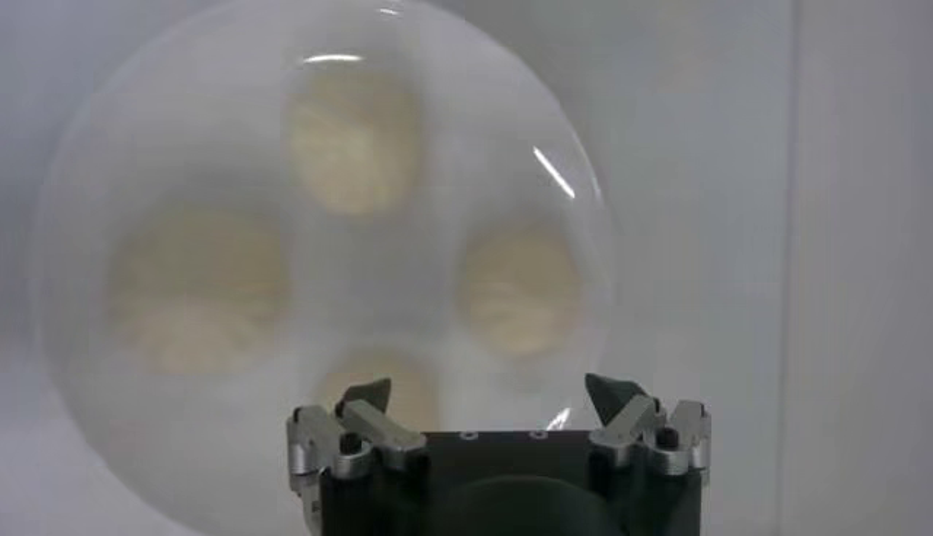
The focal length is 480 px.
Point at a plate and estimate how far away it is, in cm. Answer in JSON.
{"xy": [382, 241], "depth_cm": 28.6}
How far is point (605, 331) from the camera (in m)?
0.339
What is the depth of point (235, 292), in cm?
25.8
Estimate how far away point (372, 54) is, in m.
0.269
